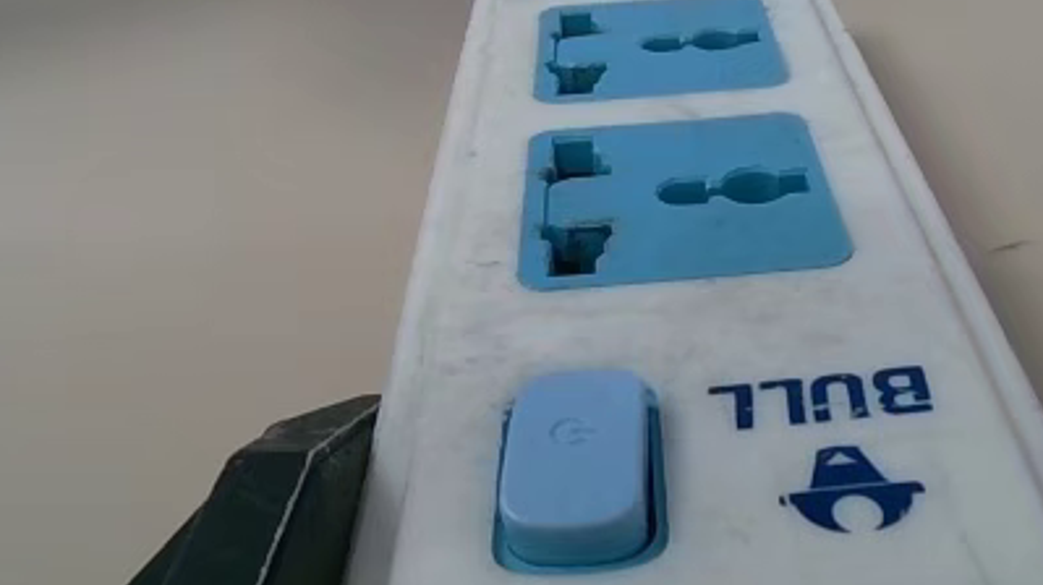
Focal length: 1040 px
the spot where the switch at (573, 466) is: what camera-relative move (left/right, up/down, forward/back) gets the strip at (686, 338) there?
Left 0.009 m / down 0.009 m / back 0.014 m

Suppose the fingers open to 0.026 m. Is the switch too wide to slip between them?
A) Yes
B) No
B) No

